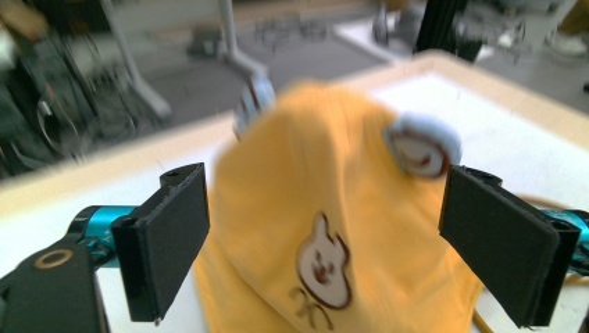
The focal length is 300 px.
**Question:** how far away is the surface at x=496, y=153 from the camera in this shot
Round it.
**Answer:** It's about 14 inches away.

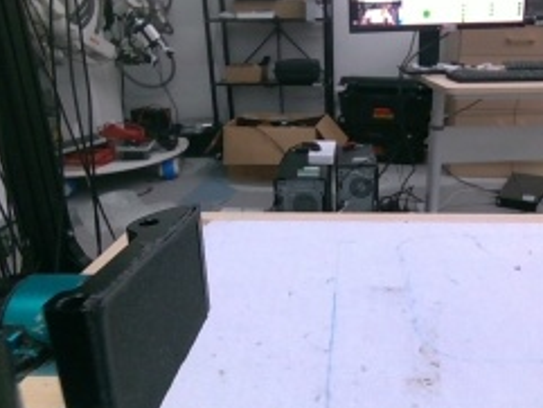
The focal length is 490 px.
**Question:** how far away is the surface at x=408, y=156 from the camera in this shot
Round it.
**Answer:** It's about 112 inches away.

